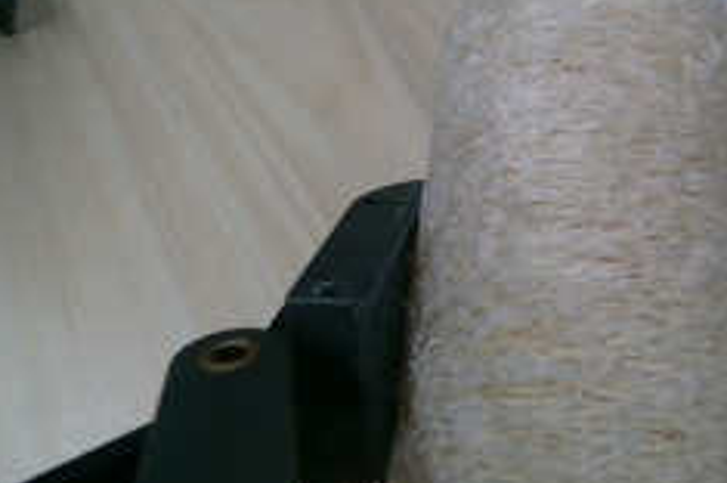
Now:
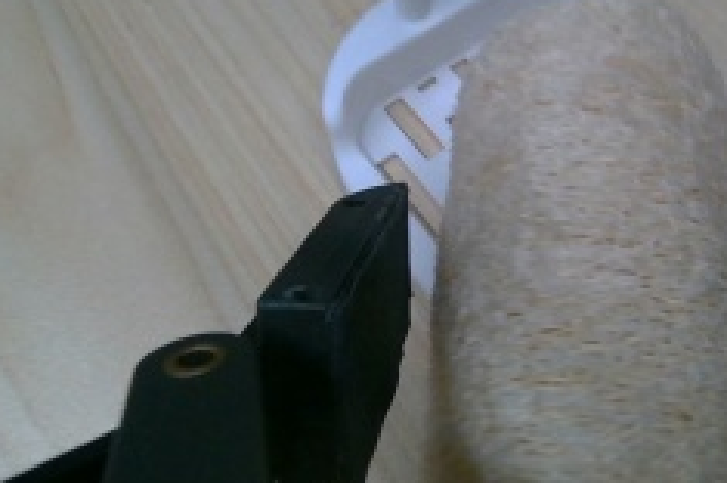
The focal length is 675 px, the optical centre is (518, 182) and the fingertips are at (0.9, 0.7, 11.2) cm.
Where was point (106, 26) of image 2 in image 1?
[391, 2]
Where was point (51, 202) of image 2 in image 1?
[361, 121]
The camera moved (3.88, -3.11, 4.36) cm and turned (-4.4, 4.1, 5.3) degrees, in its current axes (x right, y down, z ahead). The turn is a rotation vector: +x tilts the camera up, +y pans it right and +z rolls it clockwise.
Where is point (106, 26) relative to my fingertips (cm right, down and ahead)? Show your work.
In image 1: (391, 2)
Lens distortion: small
Without the rotation = (391, 2) rotated by (4.4, -4.1, -5.3) degrees = (317, -43)
Disparity in x = 317 - 106 = 211 px
Pixels from centre = 317 - 518 = -201 px
Depth = (focal length · move right - pixels from centre · move ahead) / disparity = (675 · 3.88 - (-201) · 4.36) / 211 = (2619 - (-876.36)) / 211 = 3495.36 / 211 = 16.6 cm
Right of the camera = (x - centre x) · depth / focal length = (106 - 518) · 16.6 / 675 = -10.1 cm
Down from the camera = (y - centre y) · depth / focal length = (26 - 182) · 16.6 / 675 = -3.8 cm
Offset = (right, down, depth) - fingertips = (-10.1, -3.8, 16.6) - (0.9, 0.7, 11.2) = (-11.0, -4.5, 5.4) cm
Between the fingers? no
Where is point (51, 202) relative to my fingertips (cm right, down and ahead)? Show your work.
In image 1: (361, 121)
Lens distortion: small
Without the rotation = (361, 121) rotated by (4.4, -4.1, -5.3) degrees = (300, 84)
Disparity in x = 300 - 51 = 249 px
Pixels from centre = 300 - 518 = -218 px
Depth = (focal length · move right - pixels from centre · move ahead) / disparity = (675 · 3.88 - (-218) · 4.36) / 249 = (2619 - (-950.48)) / 249 = 3569.48 / 249 = 14.3 cm
Right of the camera = (x - centre x) · depth / focal length = (51 - 518) · 14.3 / 675 = -9.9 cm
Down from the camera = (y - centre y) · depth / focal length = (202 - 182) · 14.3 / 675 = 0.4 cm
Offset = (right, down, depth) - fingertips = (-9.9, 0.4, 14.3) - (0.9, 0.7, 11.2) = (-10.8, -0.3, 3.1) cm
Between the fingers? no
